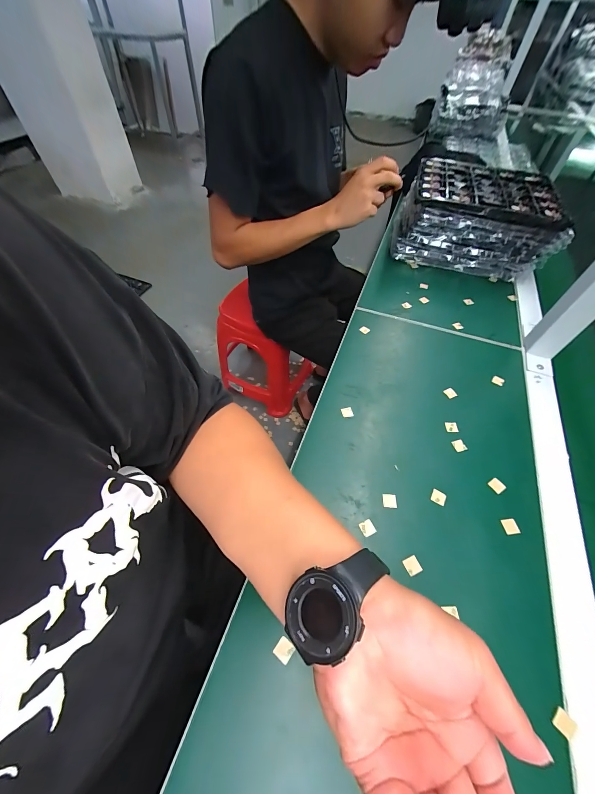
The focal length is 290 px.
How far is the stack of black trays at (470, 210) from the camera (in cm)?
65.9
